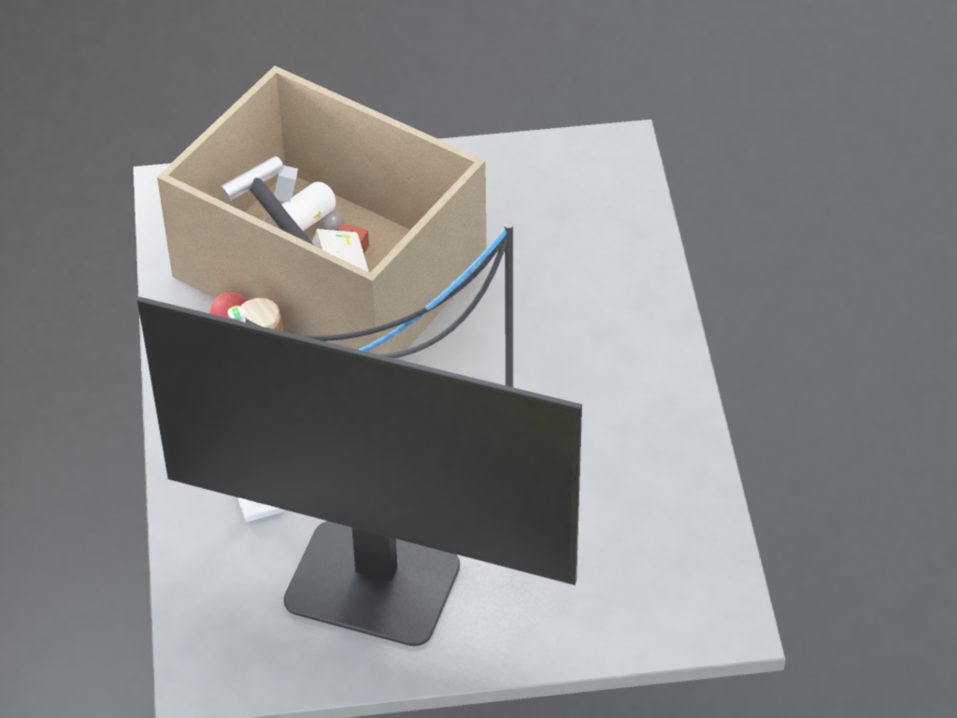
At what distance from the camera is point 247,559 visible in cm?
347.1

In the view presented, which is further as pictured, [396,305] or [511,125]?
[511,125]

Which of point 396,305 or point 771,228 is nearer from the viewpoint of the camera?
point 396,305

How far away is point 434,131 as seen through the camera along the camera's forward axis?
5224 mm

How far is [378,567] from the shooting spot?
3.415 metres

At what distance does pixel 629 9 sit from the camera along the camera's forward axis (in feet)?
17.987

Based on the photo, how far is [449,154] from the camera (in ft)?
12.189

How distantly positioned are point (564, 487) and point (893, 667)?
137.6cm

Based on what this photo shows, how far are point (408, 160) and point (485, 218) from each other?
150 mm

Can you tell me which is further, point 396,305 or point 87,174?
point 87,174

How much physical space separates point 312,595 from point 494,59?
221.7 centimetres

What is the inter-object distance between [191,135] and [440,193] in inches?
61.21

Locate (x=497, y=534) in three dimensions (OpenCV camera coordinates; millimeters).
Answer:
(26, 235, 3247)

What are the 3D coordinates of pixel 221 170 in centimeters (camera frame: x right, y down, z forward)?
(-40.5, -29.6, 381.2)

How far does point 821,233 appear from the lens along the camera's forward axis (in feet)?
16.427

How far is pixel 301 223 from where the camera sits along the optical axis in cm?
378.7

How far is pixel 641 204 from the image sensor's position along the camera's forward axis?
393.9 cm
